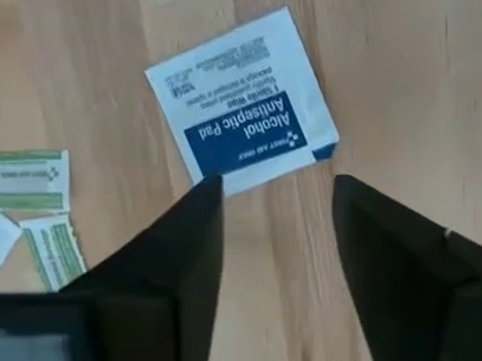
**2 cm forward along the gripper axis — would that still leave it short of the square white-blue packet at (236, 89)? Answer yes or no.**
Yes

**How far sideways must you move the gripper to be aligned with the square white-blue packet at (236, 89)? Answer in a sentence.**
To be in line with the square white-blue packet at (236, 89), the fingertips should slide 1.3 cm to the left.

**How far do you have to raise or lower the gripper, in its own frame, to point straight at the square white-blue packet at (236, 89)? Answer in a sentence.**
The TCP, moving up or down in the tool frame to center on the square white-blue packet at (236, 89), needs to go 1.5 cm up.

